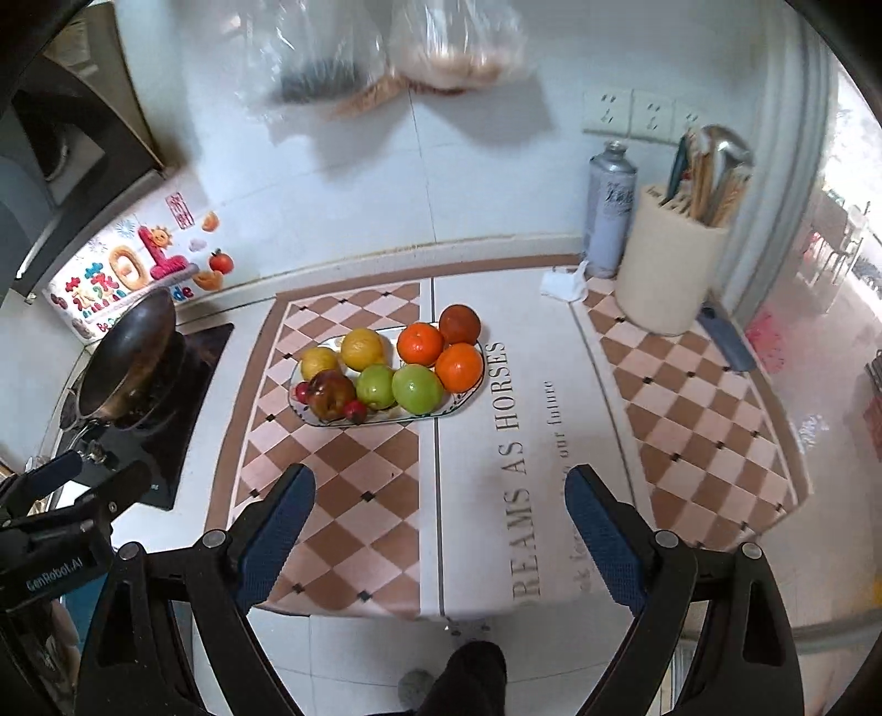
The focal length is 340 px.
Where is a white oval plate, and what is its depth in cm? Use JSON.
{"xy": [466, 397], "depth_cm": 41.3}
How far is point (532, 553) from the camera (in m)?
0.32
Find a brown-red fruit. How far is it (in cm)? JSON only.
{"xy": [460, 324], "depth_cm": 42.6}
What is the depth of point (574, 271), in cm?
57.4
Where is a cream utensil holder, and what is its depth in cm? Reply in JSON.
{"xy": [669, 258], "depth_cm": 36.3}
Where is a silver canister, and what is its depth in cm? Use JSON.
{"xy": [609, 215], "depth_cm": 45.7}
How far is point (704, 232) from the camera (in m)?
0.30
